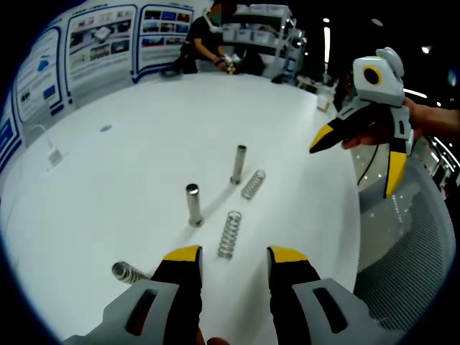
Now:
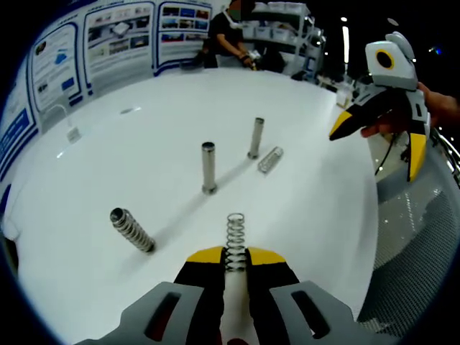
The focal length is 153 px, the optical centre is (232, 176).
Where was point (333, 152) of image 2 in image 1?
[315, 166]
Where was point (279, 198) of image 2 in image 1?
[263, 224]
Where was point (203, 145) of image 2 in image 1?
[188, 188]
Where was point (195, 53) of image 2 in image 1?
[175, 57]
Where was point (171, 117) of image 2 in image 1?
[151, 137]
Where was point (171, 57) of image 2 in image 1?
[151, 62]
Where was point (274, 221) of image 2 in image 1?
[259, 248]
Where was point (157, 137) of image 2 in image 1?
[138, 162]
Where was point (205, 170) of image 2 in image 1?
[191, 209]
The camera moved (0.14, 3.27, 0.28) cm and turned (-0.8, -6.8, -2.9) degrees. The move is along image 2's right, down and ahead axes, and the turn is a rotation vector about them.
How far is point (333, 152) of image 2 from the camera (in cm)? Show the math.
In image 1: (315, 166)
Lens distortion: too large to triangulate
Estimated depth: about 24.9 cm
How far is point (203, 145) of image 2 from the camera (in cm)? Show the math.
In image 1: (188, 188)
Lens distortion: small
Without the rotation = (188, 188) rotated by (0.8, 6.8, 2.9) degrees = (207, 184)
Disparity in y = 184 - 145 = 39 px
Pixels from centre = 184 - 176 = 8 px
Depth = (focal length * move down - pixels from centre * move ahead) / disparity = (153 * 3.27 - 8 * 0.28) / 39 = (500.31 - 2.24) / 39 = 498.07 / 39 = 12.8 cm
